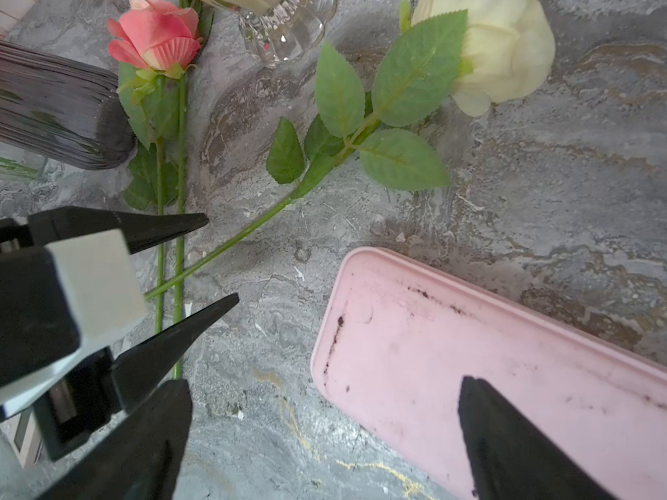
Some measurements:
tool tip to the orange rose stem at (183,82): 31.7 cm
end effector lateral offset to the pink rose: left by 14.6 cm
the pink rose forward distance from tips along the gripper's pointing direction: 24.5 cm
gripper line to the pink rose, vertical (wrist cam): up by 8.5 cm
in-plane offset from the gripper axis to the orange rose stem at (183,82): left by 14.4 cm; up by 4.4 cm
